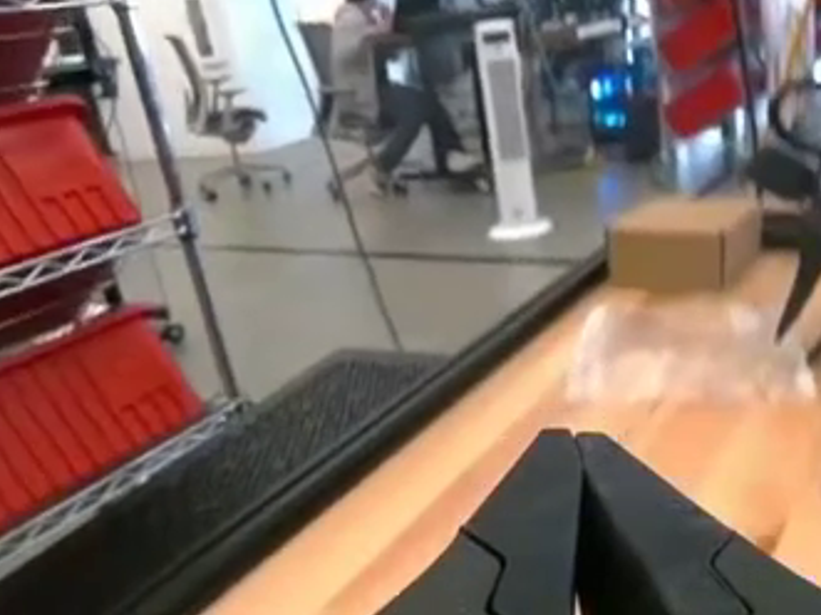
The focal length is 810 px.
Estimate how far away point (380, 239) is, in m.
3.930
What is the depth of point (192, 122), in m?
4.858
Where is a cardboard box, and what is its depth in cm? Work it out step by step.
Location: (683, 241)
Edges: (608, 245), (760, 245)
Size in pixels = 760 − 608 = 152 px
Physical size ≈ 13.6 cm
Depth = focal length × physical size ÷ size in pixels = 810 × 13.6 ÷ 152 = 72.5 cm
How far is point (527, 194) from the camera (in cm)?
357.9
